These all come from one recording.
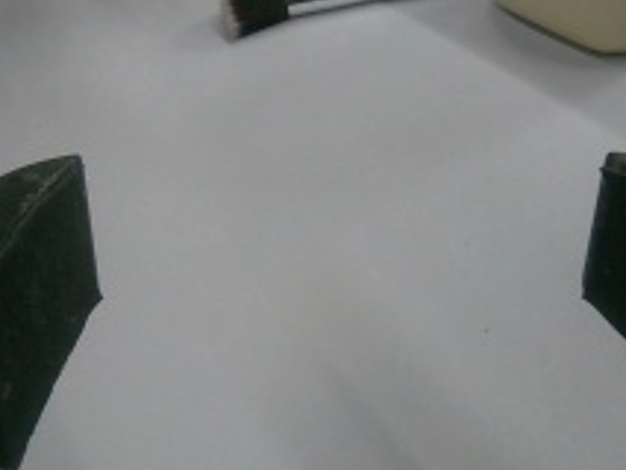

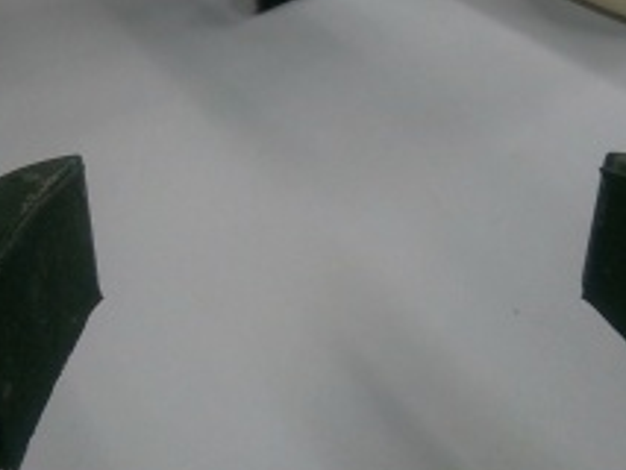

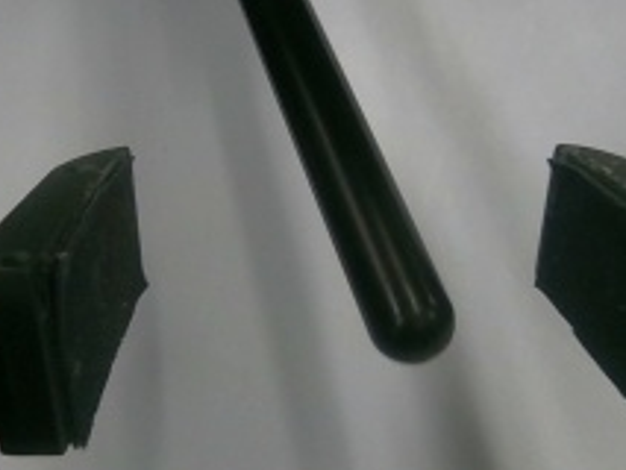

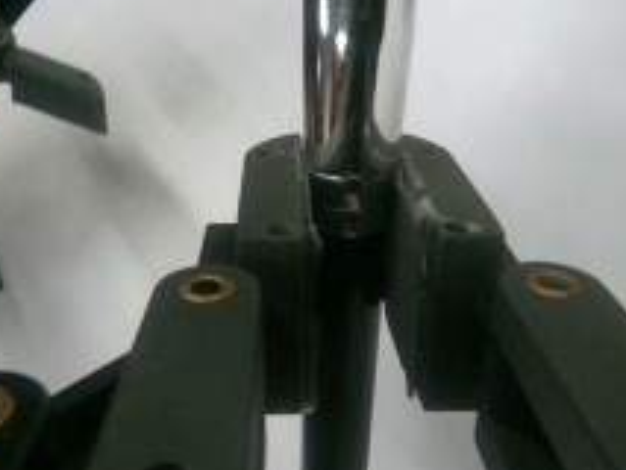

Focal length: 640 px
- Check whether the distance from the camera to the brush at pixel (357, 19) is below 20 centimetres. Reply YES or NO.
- YES
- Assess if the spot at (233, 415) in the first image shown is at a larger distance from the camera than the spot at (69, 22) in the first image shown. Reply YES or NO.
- NO
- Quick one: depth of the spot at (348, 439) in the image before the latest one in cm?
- Roughly 15.1 centimetres from the viewpoint.
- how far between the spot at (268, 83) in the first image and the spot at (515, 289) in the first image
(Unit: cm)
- 13.9 centimetres
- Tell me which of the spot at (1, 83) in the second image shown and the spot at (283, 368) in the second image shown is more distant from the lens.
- The spot at (1, 83) in the second image shown is farther.
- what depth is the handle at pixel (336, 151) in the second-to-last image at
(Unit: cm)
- Depth: 9.1 centimetres.
